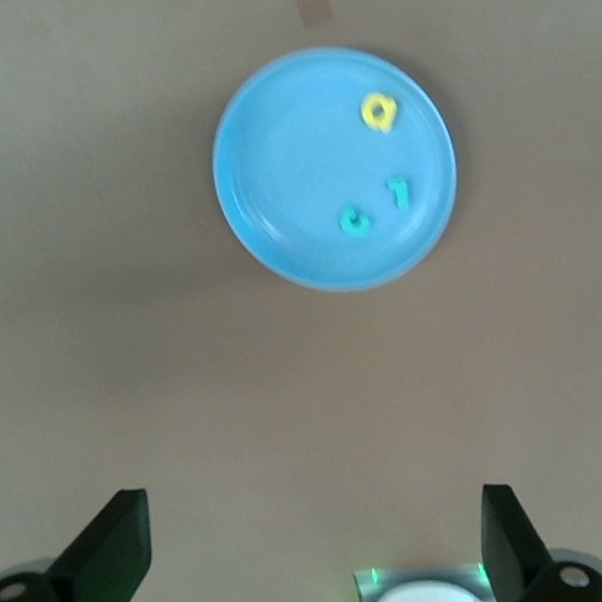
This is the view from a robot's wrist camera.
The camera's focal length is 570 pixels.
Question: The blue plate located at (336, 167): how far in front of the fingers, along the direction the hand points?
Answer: The blue plate located at (336, 167) is 12.7 in ahead.

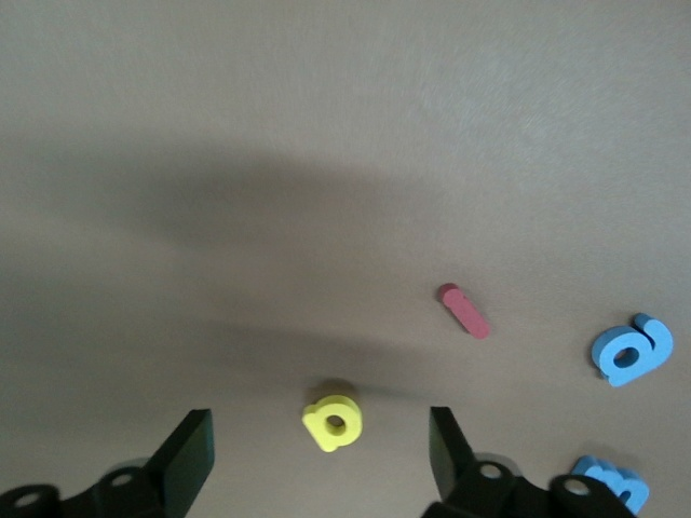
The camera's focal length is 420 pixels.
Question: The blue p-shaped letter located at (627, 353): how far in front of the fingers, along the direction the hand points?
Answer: The blue p-shaped letter located at (627, 353) is 1.1 in ahead.

